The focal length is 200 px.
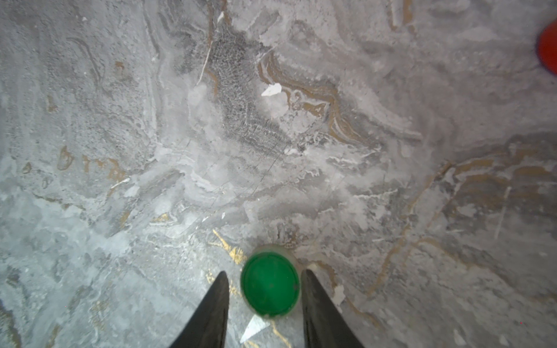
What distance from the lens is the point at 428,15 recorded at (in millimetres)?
113

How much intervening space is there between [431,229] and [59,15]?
0.983 ft

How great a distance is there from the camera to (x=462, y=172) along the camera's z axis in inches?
4.04

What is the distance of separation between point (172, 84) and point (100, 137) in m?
0.064

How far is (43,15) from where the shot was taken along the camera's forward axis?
0.159 metres

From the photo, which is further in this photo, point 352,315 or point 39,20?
point 39,20

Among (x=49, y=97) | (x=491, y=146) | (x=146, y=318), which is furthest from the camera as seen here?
(x=49, y=97)

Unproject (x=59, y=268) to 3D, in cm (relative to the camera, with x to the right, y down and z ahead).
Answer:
(-14.5, 6.3, 13.5)

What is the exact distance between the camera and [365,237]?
0.107 meters

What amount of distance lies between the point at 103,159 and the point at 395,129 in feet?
0.628

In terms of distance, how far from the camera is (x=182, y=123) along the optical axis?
131 millimetres

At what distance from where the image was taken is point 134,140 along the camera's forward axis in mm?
136

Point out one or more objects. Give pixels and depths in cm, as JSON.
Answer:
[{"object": "green lid", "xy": [270, 284], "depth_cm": 8.8}]

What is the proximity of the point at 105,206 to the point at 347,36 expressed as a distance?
190 mm

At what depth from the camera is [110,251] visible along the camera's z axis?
0.428 feet

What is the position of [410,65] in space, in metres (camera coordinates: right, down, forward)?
(0.083, -0.057, 0.112)

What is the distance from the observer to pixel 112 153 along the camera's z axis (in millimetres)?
137

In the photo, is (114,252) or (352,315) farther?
(114,252)
